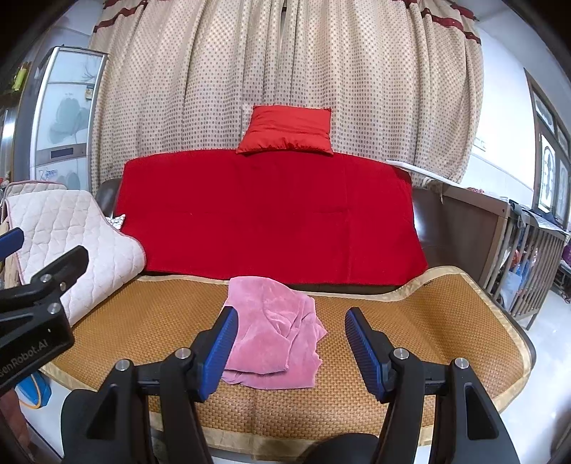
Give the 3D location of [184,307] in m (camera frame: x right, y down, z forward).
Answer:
(-0.301, 0.164, 0.570)

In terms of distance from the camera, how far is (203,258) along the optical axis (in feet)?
2.56

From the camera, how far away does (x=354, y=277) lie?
765 mm

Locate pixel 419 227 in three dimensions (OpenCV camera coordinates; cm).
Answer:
(60.5, -10.8, 88.3)

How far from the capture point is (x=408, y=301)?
2.265 feet

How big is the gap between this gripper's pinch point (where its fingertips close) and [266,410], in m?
0.33

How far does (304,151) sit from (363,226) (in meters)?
0.39

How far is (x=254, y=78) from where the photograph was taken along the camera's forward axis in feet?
2.97

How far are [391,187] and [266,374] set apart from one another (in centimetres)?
85.7

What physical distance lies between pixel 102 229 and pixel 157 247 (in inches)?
12.28

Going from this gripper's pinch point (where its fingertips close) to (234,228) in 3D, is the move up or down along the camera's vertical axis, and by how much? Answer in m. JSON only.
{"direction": "up", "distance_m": 0.122}

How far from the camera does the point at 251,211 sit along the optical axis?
82.7 centimetres

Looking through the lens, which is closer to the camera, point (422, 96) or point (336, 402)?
point (336, 402)

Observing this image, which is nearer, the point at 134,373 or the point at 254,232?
the point at 134,373

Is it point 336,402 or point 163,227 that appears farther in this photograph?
point 163,227

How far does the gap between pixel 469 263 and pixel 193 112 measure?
154.3 centimetres

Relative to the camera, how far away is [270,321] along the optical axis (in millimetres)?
422

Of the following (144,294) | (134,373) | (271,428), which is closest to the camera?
(134,373)

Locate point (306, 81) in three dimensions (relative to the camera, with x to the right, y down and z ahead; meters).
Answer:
(0.095, -0.938, 0.946)

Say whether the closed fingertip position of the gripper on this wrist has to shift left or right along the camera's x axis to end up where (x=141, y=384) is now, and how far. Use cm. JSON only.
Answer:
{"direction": "left", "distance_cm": 5.9}

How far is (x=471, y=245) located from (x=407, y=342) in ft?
1.92

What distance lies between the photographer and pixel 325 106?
3.281 feet

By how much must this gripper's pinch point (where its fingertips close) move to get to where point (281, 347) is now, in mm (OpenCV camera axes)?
(-14, 133, 230)

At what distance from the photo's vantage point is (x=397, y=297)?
72.6 cm

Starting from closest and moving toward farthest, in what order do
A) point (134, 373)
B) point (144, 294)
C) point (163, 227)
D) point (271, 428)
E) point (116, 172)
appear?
1. point (134, 373)
2. point (271, 428)
3. point (144, 294)
4. point (163, 227)
5. point (116, 172)

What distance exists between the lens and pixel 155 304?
549 mm

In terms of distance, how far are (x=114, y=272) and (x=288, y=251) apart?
0.63m
